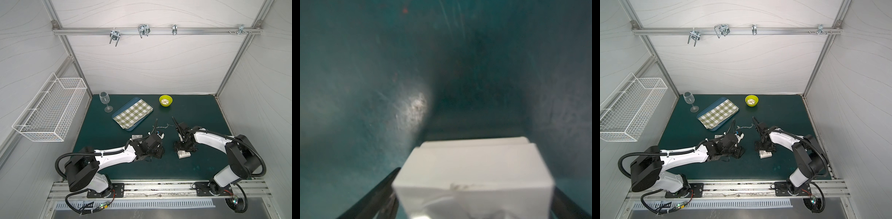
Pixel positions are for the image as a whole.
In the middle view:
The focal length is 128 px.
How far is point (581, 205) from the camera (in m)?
0.102
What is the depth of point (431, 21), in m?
0.065
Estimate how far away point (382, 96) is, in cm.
8.4
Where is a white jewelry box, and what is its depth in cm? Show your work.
Pixel: (474, 169)
Edge pixels: (395, 178), (552, 178)
Span in the image = 552 − 395 = 157 px
Physical span ≈ 8.0 cm
Depth = focal length × physical span ÷ span in the image = 128 × 8.0 ÷ 157 = 6.5 cm
